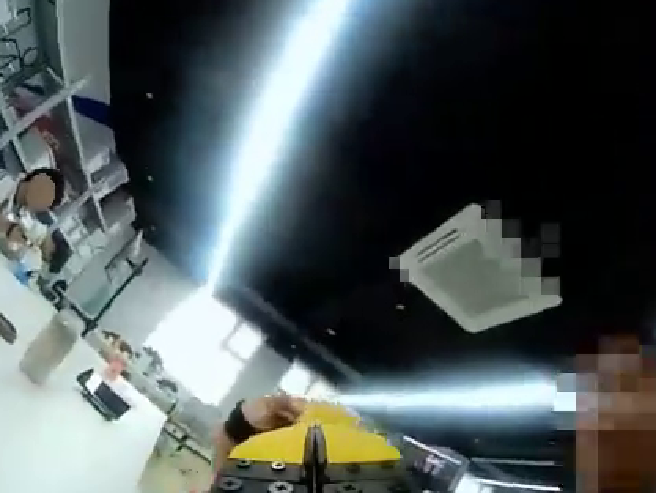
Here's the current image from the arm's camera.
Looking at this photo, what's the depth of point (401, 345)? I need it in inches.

132.1 in or so.

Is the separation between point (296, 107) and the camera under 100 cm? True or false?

false

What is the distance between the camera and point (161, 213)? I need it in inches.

167.3 in, roughly.

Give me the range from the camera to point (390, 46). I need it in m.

Its depth is about 1.509 m.

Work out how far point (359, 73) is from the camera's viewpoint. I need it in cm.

The camera is 171.0 cm from point (359, 73).

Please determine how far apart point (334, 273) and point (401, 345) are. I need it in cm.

Somewhere around 109.0 cm.

